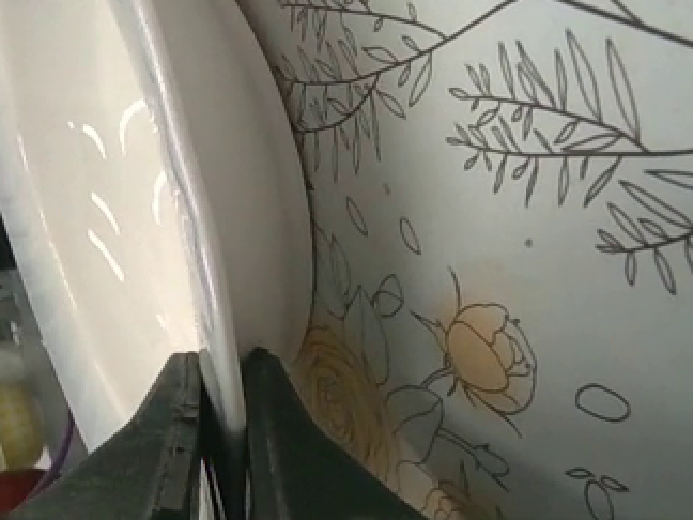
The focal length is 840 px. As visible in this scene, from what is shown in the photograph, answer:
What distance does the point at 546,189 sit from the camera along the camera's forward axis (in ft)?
0.331

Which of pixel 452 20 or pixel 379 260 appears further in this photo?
pixel 379 260

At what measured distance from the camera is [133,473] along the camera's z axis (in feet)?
0.290

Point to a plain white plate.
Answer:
(116, 148)

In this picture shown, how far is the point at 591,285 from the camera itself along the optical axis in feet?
0.322

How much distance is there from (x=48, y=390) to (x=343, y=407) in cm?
65.6

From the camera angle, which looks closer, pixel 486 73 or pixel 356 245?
pixel 486 73

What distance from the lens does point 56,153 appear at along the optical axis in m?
0.237

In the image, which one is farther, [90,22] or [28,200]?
[28,200]

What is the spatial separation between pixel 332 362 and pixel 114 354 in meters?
0.094

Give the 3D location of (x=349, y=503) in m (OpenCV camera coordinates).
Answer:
(0.000, 0.024, 0.083)

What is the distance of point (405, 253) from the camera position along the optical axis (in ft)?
0.431

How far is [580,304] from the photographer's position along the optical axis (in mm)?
101

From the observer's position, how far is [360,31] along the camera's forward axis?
0.415 ft

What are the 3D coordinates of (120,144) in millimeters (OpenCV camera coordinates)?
(-62, -32, 224)

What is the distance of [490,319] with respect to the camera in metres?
0.116

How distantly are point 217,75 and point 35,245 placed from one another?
0.448 ft

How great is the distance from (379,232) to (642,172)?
0.055 metres
